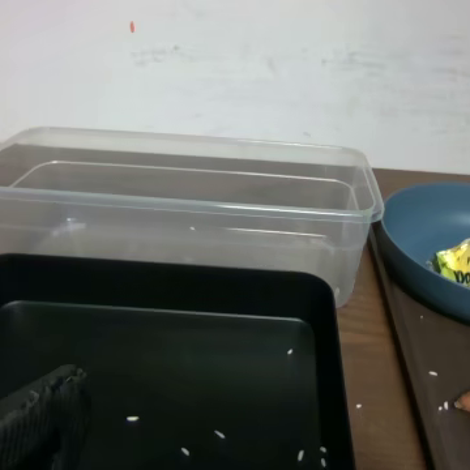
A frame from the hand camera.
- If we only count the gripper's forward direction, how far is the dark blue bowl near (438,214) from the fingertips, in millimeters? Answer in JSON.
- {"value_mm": 354}
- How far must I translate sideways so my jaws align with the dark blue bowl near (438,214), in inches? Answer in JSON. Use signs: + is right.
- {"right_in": 6.6}
